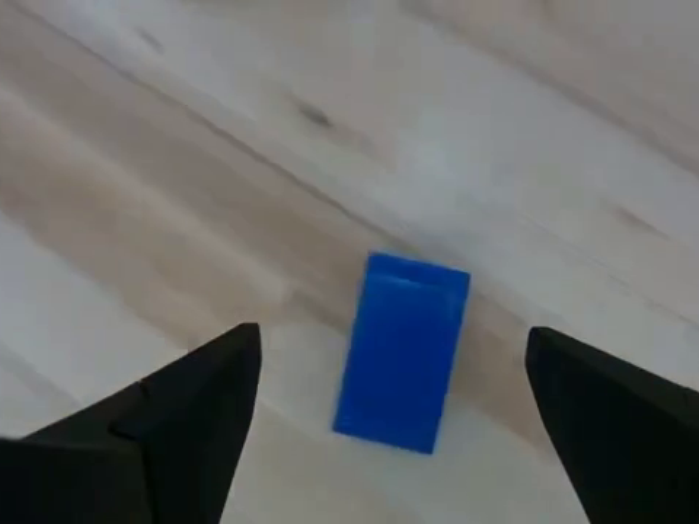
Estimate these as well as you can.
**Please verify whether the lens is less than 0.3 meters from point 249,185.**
Yes

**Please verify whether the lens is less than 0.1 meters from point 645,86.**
No

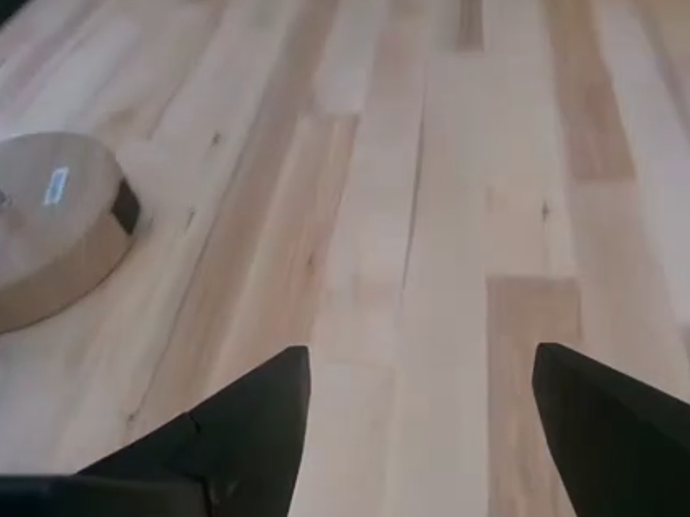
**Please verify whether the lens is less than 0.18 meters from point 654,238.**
No

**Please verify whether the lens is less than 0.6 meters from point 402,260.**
Yes

